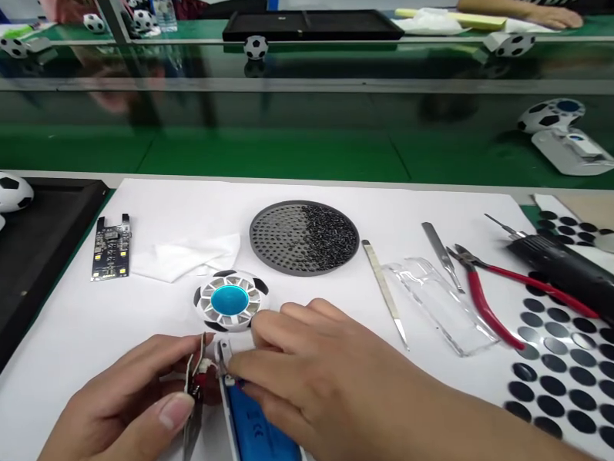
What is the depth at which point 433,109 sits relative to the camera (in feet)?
4.73

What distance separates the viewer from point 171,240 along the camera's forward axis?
242 mm

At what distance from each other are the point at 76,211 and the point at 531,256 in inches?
19.20

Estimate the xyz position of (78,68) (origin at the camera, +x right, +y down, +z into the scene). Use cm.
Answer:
(-112.3, -109.1, 91.6)

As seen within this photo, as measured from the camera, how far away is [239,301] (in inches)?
6.94

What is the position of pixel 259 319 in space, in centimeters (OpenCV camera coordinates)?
(-3.3, 8.0, 16.4)

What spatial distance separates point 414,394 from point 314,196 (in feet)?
0.82

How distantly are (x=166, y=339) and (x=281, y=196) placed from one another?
0.23 meters

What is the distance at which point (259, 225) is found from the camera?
27.4 cm

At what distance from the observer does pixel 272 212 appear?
0.29 meters

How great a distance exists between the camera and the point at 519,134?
51.2 centimetres

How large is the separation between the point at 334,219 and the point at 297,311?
5.89 inches

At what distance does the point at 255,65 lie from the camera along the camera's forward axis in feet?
2.04

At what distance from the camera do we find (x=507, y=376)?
9.84 inches

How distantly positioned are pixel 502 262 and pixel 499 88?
4.302 ft

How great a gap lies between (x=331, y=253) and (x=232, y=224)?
11.5 centimetres

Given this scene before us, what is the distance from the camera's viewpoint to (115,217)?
0.24 meters

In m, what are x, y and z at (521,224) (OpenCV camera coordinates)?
(0.240, -0.010, 0.363)
